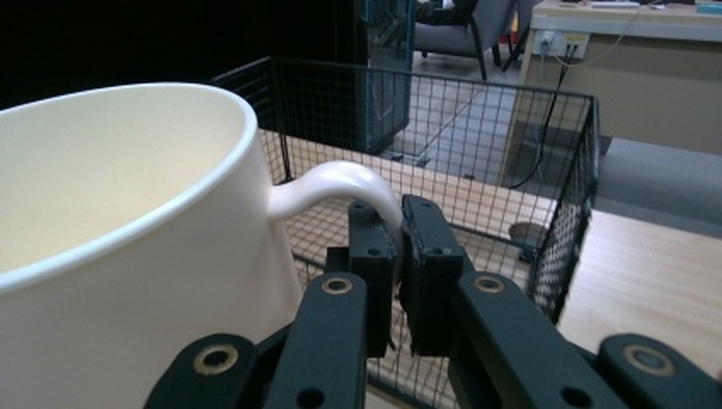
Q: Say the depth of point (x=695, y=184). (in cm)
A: 172.6 cm
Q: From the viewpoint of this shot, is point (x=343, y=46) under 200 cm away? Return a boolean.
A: true
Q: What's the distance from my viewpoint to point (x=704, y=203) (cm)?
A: 159.7 cm
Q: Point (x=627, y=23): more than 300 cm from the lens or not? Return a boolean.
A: false
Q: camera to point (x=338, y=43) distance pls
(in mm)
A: 1367 mm
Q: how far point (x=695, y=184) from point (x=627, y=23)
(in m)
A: 1.021 m
